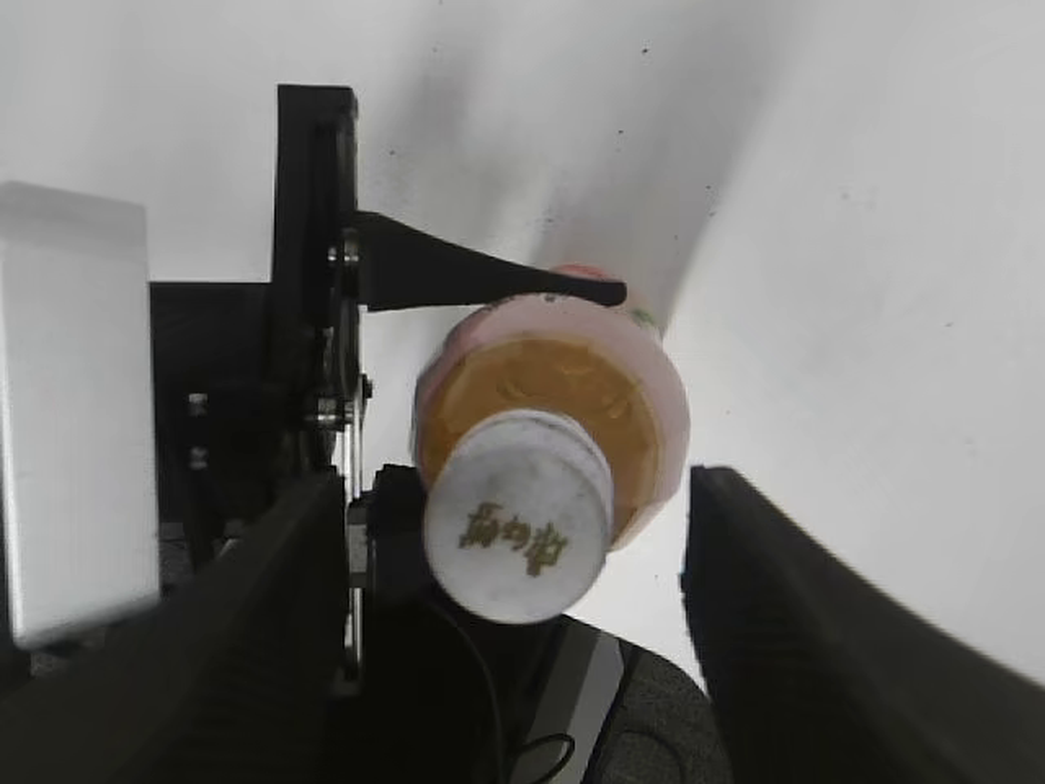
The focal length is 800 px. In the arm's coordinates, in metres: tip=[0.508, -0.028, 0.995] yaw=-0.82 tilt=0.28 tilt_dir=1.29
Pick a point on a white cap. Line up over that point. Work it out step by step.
White cap: pixel (520, 498)
Spot straight below the gripper: (520, 526)
Error right in the picture ≈ 0.000 m
Error up in the picture ≈ 0.004 m
Picture right, in the arm's axes = (cos(yaw), sin(yaw)) = (cos(-0.82), sin(-0.82)) = (0.682, -0.731)
Picture up, in the arm's axes = (-sin(yaw), cos(yaw)) = (0.731, 0.682)
Move = error right × picture right + error up × picture up = 0.000 × (0.682, -0.731) + 0.004 × (0.731, 0.682) = (0.003, 0.003) m
New position = tip + move = (0.508, -0.028) + (0.003, 0.003) = (0.511, -0.025) m
Length of the move = √(0.003² + 0.003²) = 0.004 m
Already lined up (within 0.02 m)? 0.004 < 0.02, so yes
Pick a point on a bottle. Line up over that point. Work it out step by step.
Bottle: pixel (600, 458)
Spot straight below the gripper: (520, 526)
Error right in the picture ≈ 0.011 m
Error up in the picture ≈ 0.007 m
Picture right, in the arm's axes = (cos(yaw), sin(yaw)) = (cos(-0.82), sin(-0.82)) = (0.682, -0.731)
Picture up, in the arm's axes = (-sin(yaw), cos(yaw)) = (0.731, 0.682)
Move = error right × picture right + error up × picture up = 0.011 × (0.682, -0.731) + 0.007 × (0.731, 0.682) = (0.013, -0.003) m
New position = tip + move = (0.508, -0.028) + (0.013, -0.003) = (0.521, -0.031) m
Length of the move = √(0.013² + (-0.003)²) = 0.013 m
Already lined up (within 0.02 m)? 0.013 < 0.02, so yes
